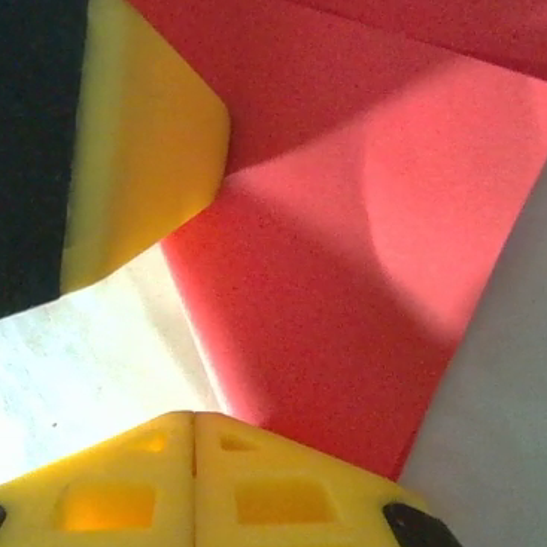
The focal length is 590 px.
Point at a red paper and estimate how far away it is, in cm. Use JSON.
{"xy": [388, 154], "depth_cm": 8.1}
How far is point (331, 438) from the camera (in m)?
0.090
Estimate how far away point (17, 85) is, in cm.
6.1
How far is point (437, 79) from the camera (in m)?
0.077
